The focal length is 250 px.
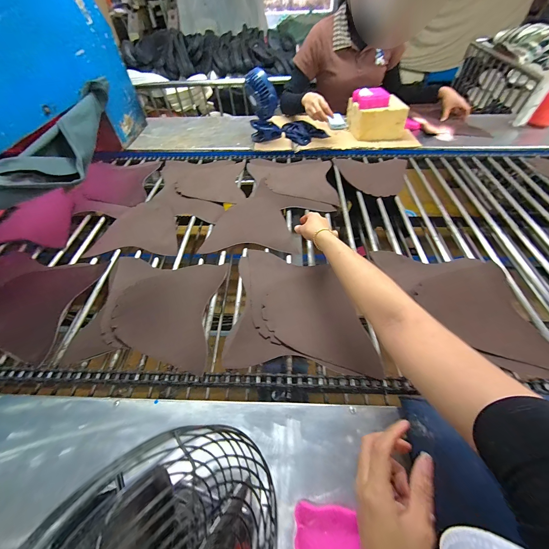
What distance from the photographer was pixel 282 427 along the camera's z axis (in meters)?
0.398

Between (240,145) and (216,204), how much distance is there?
0.338 metres

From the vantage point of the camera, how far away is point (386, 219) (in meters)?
0.728

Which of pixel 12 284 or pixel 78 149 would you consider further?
pixel 78 149

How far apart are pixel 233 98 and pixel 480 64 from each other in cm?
166.8

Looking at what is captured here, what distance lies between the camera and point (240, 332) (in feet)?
1.678

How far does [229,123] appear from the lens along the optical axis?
1.116 metres

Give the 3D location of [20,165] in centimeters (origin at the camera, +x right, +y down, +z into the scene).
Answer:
(-57.7, -24.7, 56.5)

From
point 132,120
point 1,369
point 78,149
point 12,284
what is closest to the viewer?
point 1,369

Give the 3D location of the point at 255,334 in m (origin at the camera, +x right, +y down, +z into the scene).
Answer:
(-0.039, 0.123, 0.507)

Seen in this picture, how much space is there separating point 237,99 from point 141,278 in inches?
48.68

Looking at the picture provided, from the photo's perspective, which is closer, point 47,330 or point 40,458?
point 40,458

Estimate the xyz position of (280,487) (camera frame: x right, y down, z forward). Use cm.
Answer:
(0.8, 30.4, 35.4)

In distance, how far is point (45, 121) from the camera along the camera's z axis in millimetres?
668

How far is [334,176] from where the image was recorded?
0.872 meters

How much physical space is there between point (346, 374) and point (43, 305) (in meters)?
0.675

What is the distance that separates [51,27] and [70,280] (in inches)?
28.09

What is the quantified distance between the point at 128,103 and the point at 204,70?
60.6 centimetres

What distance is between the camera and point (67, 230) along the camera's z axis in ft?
2.342

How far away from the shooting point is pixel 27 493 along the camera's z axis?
13.46 inches

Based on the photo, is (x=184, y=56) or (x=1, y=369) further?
(x=184, y=56)

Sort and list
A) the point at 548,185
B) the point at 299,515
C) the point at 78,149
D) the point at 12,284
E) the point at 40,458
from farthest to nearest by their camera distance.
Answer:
the point at 548,185
the point at 78,149
the point at 12,284
the point at 40,458
the point at 299,515

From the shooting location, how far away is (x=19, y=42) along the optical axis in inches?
24.03
